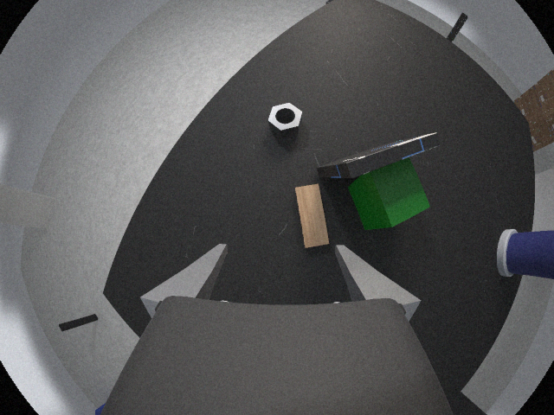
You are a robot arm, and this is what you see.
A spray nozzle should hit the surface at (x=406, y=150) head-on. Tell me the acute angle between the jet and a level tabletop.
around 71 degrees

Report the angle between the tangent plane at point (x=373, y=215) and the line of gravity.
around 0 degrees

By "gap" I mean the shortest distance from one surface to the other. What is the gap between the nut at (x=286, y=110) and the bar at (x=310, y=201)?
around 7 cm

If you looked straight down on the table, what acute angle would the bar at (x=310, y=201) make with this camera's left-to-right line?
around 81 degrees

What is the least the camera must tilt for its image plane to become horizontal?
around 10 degrees

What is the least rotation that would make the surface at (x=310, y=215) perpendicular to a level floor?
around 90 degrees

